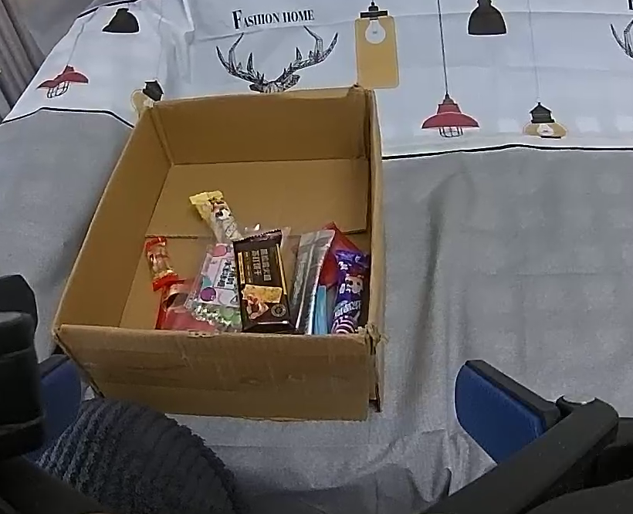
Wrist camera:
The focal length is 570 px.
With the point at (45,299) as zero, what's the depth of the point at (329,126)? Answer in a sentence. The front-to-back separation from the point at (45,299) back to the point at (329,126) is 17.7 centimeters.
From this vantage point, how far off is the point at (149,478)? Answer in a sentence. The point at (149,478) sits 40.6 centimeters from the camera.
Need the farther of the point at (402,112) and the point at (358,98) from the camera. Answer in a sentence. Depth comparison of the point at (402,112) and the point at (358,98): the farther is the point at (402,112).
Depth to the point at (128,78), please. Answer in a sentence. Seen from the camera, the point at (128,78) lies at a depth of 71.9 centimeters.
